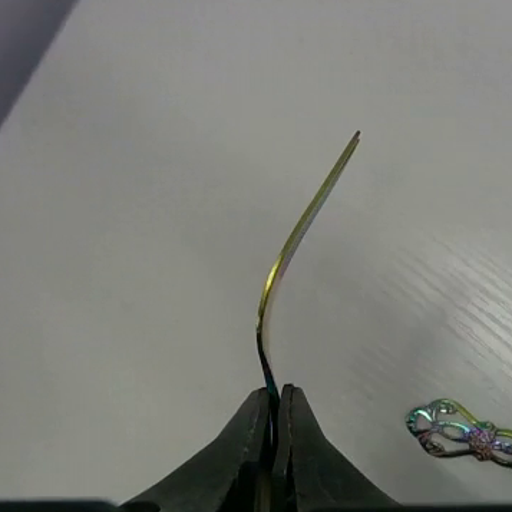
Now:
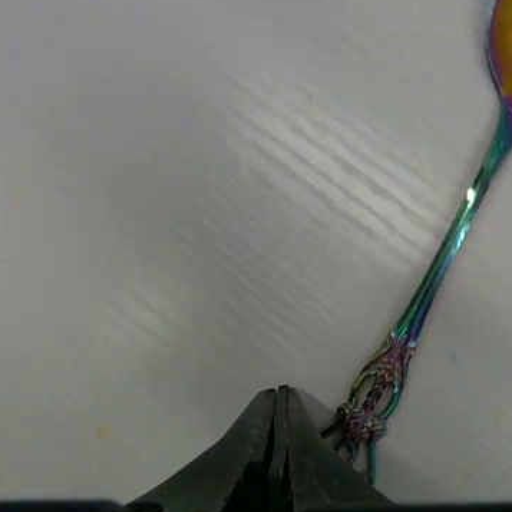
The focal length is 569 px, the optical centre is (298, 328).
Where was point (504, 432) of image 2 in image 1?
out of view
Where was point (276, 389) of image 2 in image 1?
on the gripper
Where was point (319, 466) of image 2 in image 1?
on the gripper
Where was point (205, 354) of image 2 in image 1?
out of view
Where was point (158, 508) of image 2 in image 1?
on the gripper
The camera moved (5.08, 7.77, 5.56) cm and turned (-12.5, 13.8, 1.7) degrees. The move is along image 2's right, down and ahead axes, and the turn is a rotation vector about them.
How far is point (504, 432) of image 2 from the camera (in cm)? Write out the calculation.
In image 1: out of view, so can't triangulate
Depth ≈ 13.8 cm
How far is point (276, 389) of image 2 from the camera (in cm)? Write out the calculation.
In image 1: it moves with the camera, so can't triangulate
Depth ≈ 14.6 cm
